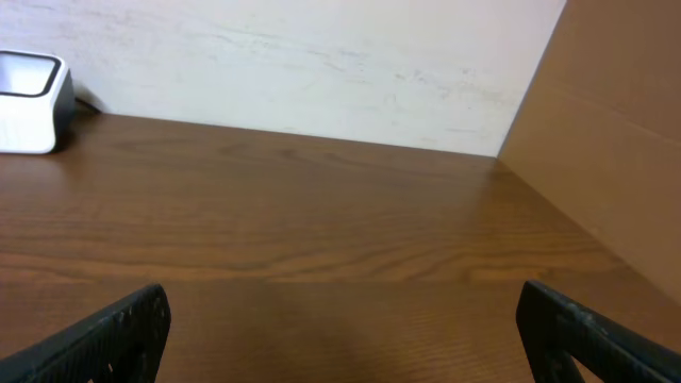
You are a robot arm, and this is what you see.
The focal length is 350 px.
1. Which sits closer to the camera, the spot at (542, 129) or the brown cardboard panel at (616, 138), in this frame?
the brown cardboard panel at (616, 138)
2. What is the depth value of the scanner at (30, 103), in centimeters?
37.5 centimetres
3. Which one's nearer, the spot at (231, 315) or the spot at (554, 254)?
the spot at (231, 315)
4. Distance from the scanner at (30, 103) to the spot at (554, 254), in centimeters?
64.2 centimetres
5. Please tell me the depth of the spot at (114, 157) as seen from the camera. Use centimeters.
42.6 centimetres
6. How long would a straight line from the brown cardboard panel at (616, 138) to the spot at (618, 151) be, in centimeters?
1.9 centimetres
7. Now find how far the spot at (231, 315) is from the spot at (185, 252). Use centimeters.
8.4 centimetres
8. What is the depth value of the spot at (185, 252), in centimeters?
31.5 centimetres
